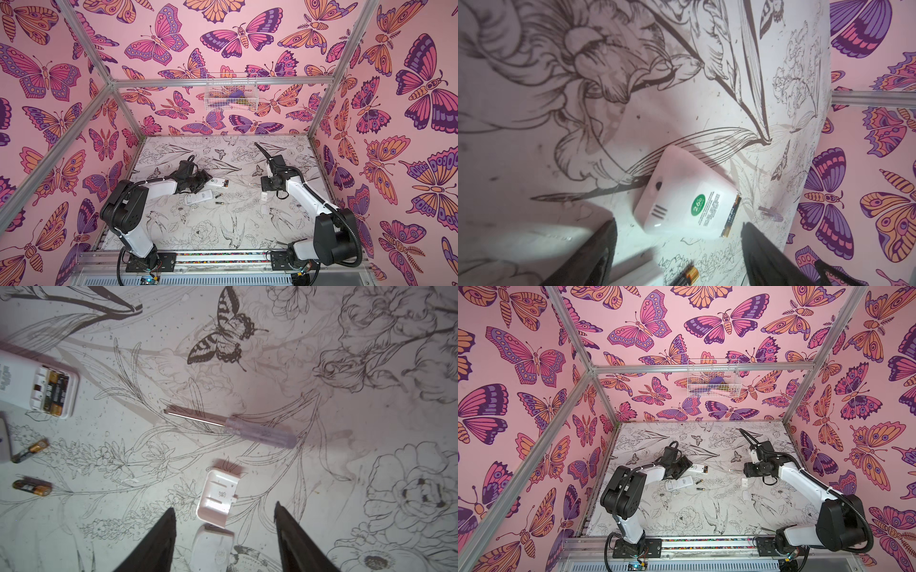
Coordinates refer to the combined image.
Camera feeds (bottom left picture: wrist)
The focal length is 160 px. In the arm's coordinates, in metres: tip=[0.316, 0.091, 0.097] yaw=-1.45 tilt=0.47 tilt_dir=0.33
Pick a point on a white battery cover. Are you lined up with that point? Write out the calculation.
White battery cover: pixel (217, 496)
Spot straight below the gripper: (230, 475)
Offset right in the picture: about -0.014 m
Offset up in the picture: about -0.025 m
Picture right, in the arm's axes = (cos(yaw), sin(yaw)) = (cos(-1.45), sin(-1.45)) = (0.121, -0.993)
Picture up, in the arm's axes = (-sin(yaw), cos(yaw)) = (0.993, 0.121)
Move = offset right * picture right + offset up * picture up = -0.014 * (0.121, -0.993) + (-0.025) * (0.993, 0.121) = (-0.027, 0.011) m
Goal = tip + move = (0.316, 0.091) + (-0.027, 0.011) = (0.289, 0.102) m
Length of the move = sqrt((-0.027)^2 + 0.011^2) = 0.029 m
Lined up (within 0.02 m)? 0.029 >= 0.02, so no
